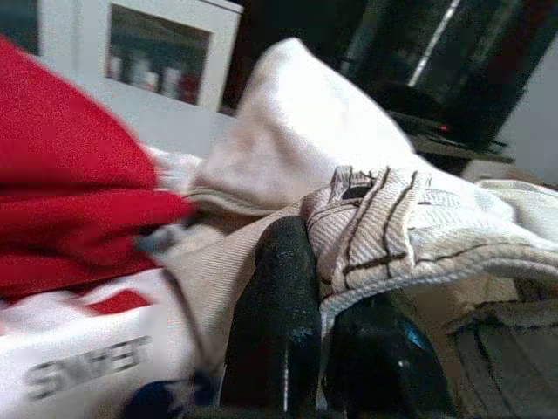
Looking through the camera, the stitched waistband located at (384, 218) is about 7.0cm away.
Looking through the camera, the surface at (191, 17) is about 90.5cm away.
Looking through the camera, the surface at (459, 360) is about 8.9cm away.
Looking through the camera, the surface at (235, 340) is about 6.2cm away.
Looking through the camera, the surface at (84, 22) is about 80.1cm away.
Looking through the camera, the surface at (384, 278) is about 6.1cm away.
